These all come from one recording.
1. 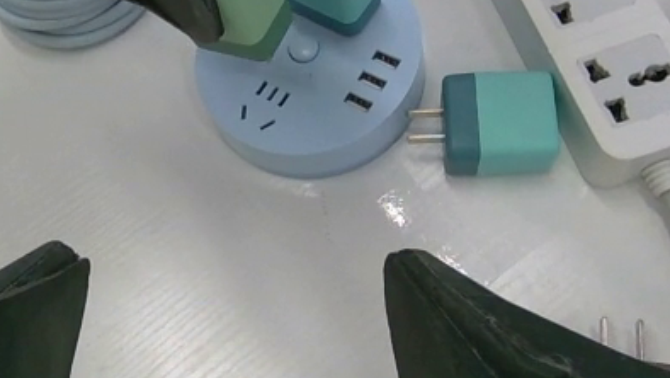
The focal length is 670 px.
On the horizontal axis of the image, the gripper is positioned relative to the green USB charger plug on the left.
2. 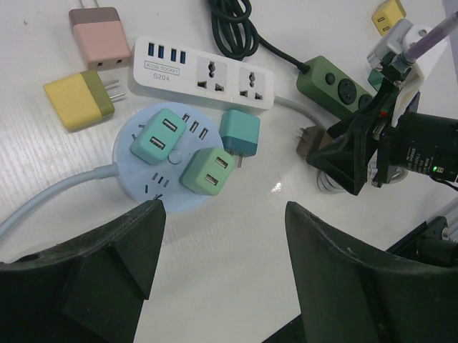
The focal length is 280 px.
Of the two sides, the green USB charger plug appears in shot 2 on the left.
